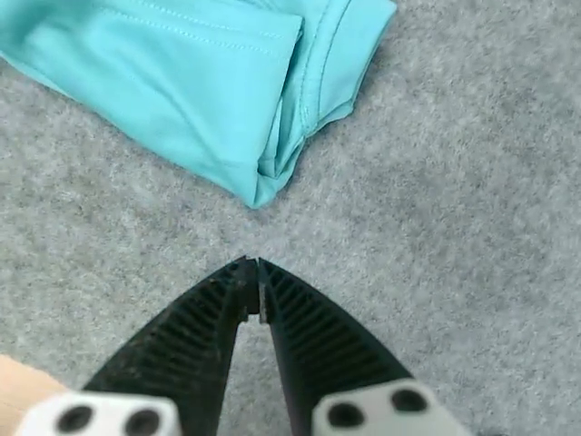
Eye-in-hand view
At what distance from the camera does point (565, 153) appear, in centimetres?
~24.3 cm.
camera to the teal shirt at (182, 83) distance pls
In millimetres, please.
~192 mm.
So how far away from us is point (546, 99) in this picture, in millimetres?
~232 mm.
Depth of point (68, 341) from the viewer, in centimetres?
~22.6 cm.
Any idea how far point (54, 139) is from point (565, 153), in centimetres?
~27.8 cm.
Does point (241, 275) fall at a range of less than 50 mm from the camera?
Nope.
